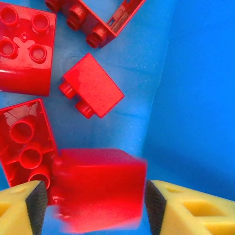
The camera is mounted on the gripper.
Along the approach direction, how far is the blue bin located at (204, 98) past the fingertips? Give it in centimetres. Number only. 2.8
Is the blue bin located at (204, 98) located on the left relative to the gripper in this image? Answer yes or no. no
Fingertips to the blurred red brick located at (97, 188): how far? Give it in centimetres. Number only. 0.3
